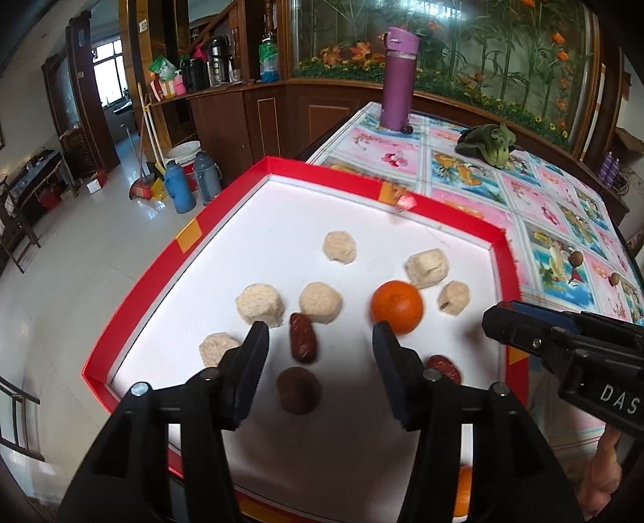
### Give the 3D distance separating the dark round fruit at [299, 389] and the red date at [303, 337]. Answer in millimetres. Just the number.
31

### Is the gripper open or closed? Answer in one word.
Open

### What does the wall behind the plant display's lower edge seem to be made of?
Dark wood panelling

### depth from camera for the purple bottle at [397, 97]
Answer in millimetres. Just the number.
369

### Let me know the depth of the red date at [303, 337]. Answer in millimetres. Just the number.
131

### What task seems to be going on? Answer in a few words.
Picking up or sorting small food items

